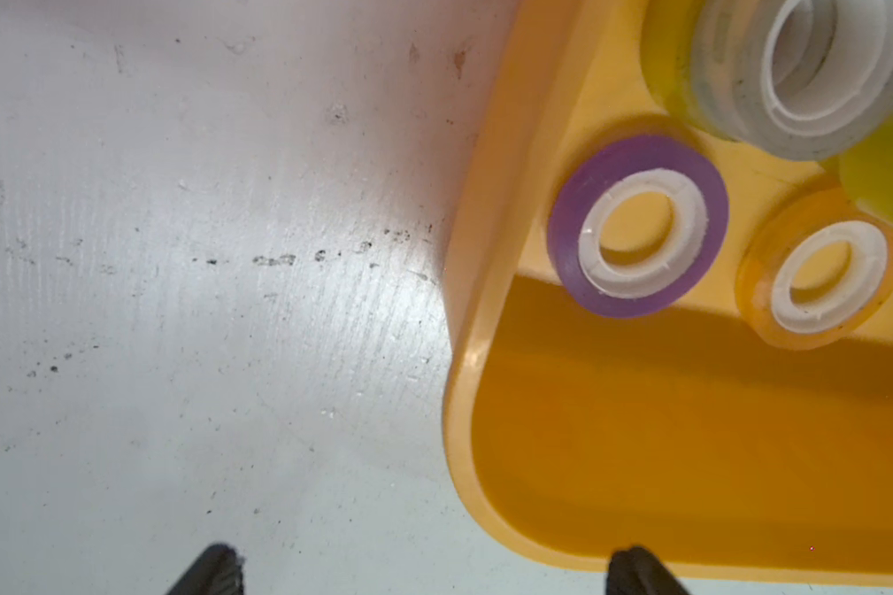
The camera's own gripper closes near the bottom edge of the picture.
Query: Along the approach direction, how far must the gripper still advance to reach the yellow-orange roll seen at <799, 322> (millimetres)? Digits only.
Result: 107
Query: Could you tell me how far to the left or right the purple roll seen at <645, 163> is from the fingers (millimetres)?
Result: right 64
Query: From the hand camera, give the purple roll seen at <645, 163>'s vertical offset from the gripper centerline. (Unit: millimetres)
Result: up 33
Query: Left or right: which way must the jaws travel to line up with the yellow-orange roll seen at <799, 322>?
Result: right
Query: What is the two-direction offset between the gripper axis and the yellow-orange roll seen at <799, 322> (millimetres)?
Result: right 129, down 24
